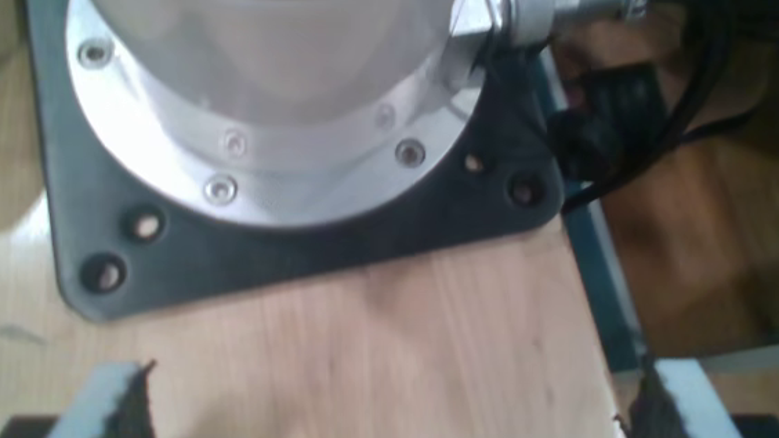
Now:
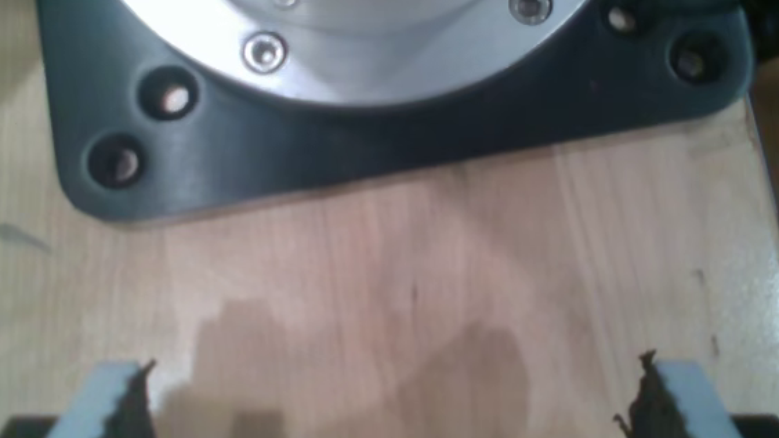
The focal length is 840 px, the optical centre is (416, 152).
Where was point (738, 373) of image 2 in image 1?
[566, 414]
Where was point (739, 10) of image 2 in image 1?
[552, 157]
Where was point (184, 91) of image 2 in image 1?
[154, 221]
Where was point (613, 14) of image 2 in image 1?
[468, 160]
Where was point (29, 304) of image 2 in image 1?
[28, 388]
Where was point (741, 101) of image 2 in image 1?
[557, 218]
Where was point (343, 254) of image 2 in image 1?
[276, 339]
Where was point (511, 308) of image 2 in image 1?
[403, 374]
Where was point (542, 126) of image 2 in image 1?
[421, 238]
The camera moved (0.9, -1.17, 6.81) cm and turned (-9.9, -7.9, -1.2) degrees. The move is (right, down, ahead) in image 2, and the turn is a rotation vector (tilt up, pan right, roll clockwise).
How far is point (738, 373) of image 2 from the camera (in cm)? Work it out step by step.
In image 1: (566, 414)
Lens distortion: small
Without the rotation = (566, 414) rotated by (9.9, 7.9, 1.2) degrees = (677, 272)
Shift in y = 272 - 373 = -101 px
Pixels from centre = 272 - 152 = 120 px
Depth = (focal length × move down - pixels from centre × move ahead) / shift = (840 × (-1.17) - 120 × 6.81) / (-101) = (-982.8 - 817.2) / (-101) = -1800 / (-101) = 17.8 cm
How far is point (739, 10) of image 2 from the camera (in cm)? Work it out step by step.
In image 1: (552, 157)
Lens distortion: small
Without the rotation = (552, 157) rotated by (9.9, 7.9, 1.2) degrees = (679, 12)
Shift in x = 679 - 739 = -60 px
Pixels from centre = 679 - 416 = 263 px
Depth = (focal length × move right - pixels from centre × move ahead) / shift = (840 × 0.9 - 263 × 6.81) / (-60) = (756 - 1791.03) / (-60) = -1035.03 / (-60) = 17.3 cm
